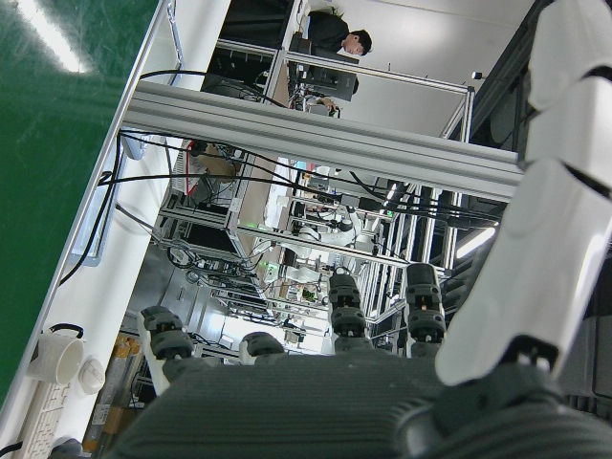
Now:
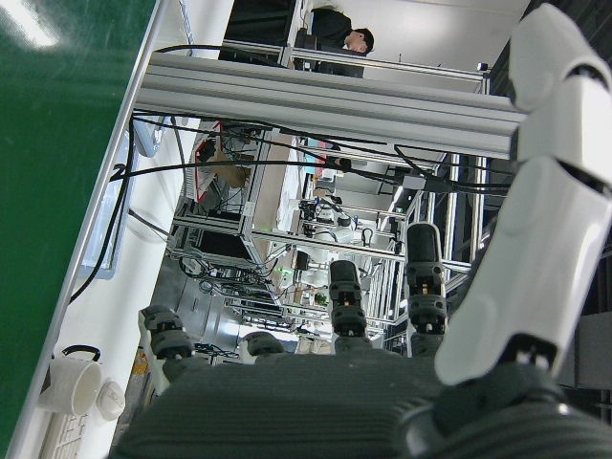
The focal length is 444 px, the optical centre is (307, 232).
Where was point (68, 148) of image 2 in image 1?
[63, 174]
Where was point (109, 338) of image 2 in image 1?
[93, 319]
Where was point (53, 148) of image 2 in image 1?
[52, 175]
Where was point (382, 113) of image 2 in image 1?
[325, 143]
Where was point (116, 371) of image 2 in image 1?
[97, 350]
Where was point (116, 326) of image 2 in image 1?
[99, 309]
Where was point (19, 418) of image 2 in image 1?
[19, 366]
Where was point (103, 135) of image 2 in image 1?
[91, 161]
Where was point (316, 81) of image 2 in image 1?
[273, 113]
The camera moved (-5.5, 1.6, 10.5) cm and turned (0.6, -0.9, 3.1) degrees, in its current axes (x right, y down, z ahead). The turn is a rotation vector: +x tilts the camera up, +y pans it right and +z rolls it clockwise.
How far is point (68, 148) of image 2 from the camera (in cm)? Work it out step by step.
In image 1: (63, 174)
Lens distortion: small
Without the rotation = (63, 174) rotated by (-0.6, 0.9, -3.1) degrees = (70, 192)
Parallax in y = 192 - 148 = 44 px
Pixels from centre = 192 - 232 = -40 px
Depth = (focal length * move down - pixels from centre * move ahead) / parallax = (444 * 1.6 - (-40) * 10.5) / 44 = (710.4 - (-420)) / 44 = 1130.4 / 44 = 25.7 cm
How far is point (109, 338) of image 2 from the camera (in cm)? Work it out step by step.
In image 1: (93, 319)
Lens distortion: small
Without the rotation = (93, 319) rotated by (-0.6, 0.9, -3.1) degrees = (106, 334)
Parallax in y = 334 - 338 = -4 px, too small to triangulate
Depth: about 95.9 cm
